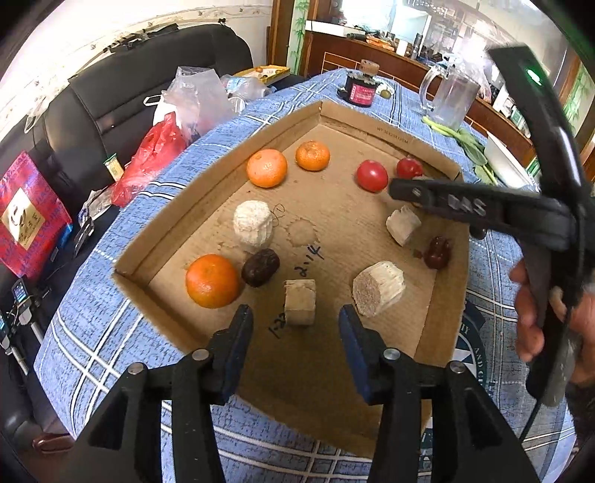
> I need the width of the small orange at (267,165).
3.4 cm
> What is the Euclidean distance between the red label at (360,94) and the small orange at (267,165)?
28.8 cm
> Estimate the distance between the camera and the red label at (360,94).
32.5 cm
